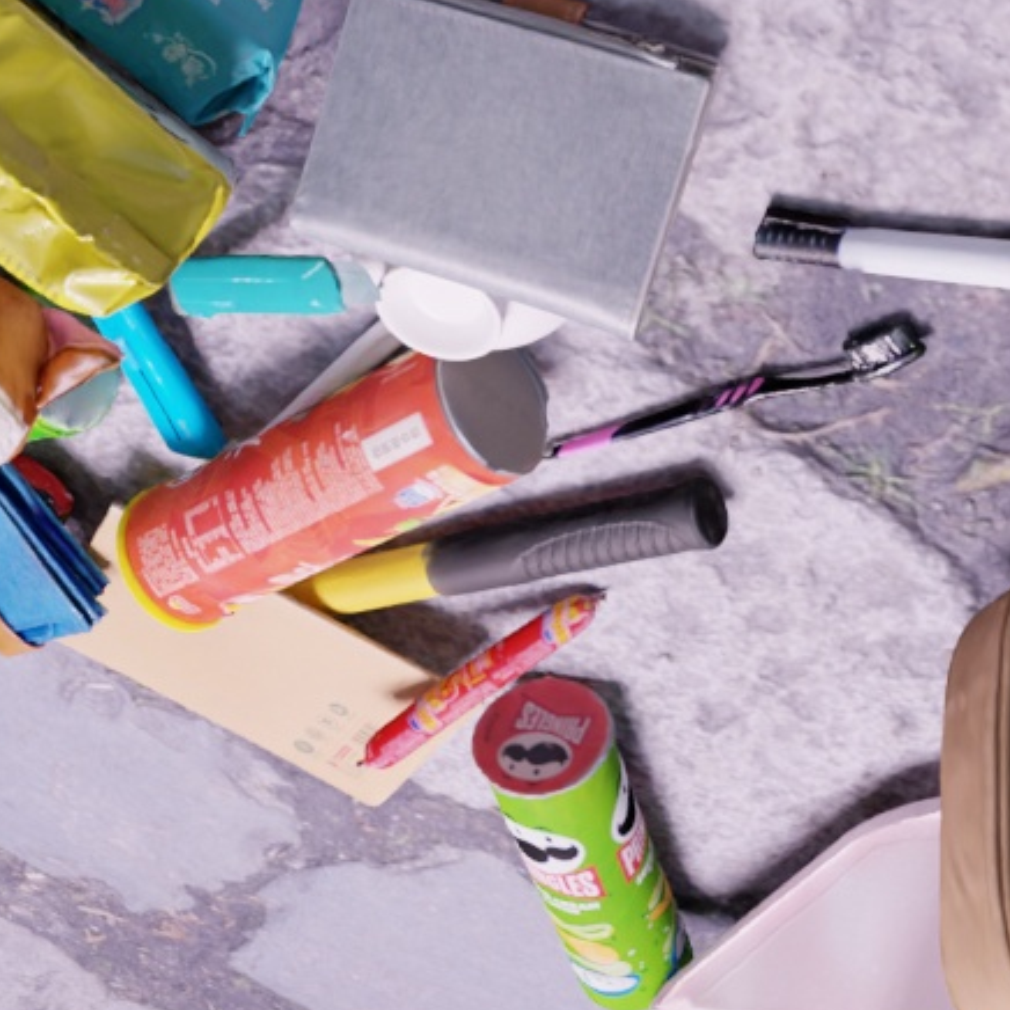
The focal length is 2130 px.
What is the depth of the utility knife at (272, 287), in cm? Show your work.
Edge pixels: (167, 287), (376, 284)
Real span across the line of sight ≈ 8.4 cm
Span in pixels = √((376 − 167)² + (287 − 284)²) = 209 px
Depth = focal length × real span / span in pixels = 2130 × 8.4 / 209 = 85.6 cm
